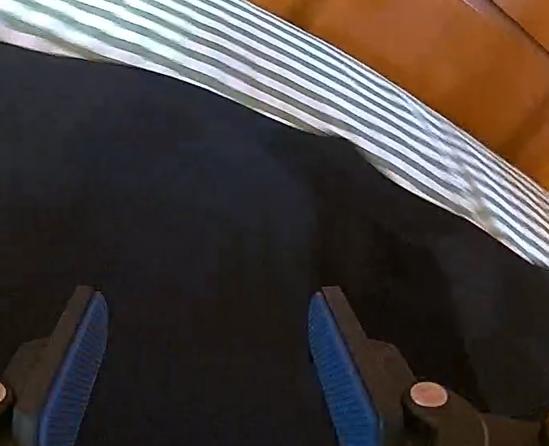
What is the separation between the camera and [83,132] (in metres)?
0.225

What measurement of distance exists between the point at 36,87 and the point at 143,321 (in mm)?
131

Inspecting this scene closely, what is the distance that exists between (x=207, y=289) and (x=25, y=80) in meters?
0.140

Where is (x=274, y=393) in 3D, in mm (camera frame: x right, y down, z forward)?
(2, 71, 200)

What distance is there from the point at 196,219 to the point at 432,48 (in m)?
0.469

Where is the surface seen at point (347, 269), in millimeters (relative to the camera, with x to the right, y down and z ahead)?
(39, 25, 264)

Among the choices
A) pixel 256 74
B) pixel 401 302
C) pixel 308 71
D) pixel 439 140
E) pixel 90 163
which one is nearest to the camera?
pixel 90 163

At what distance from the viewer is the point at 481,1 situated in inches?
20.85

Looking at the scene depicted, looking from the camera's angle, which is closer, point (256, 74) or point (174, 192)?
point (174, 192)

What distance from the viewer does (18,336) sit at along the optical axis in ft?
0.510

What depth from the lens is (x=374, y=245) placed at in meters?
0.285

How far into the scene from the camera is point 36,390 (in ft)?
0.255

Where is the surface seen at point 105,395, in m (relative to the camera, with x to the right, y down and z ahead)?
(-0.058, 0.063, 0.163)

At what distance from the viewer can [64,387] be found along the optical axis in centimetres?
8.4

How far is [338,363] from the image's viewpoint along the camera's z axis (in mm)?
100

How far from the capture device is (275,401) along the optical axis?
0.198 meters

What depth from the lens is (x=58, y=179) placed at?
20.3 cm

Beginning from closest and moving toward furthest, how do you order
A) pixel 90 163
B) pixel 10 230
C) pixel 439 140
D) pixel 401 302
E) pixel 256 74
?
pixel 10 230 → pixel 90 163 → pixel 401 302 → pixel 256 74 → pixel 439 140

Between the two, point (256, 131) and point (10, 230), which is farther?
point (256, 131)

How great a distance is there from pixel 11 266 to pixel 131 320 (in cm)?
5.1

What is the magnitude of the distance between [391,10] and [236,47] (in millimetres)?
253

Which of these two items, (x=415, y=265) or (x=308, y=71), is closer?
(x=415, y=265)

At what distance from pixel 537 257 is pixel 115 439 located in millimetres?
465
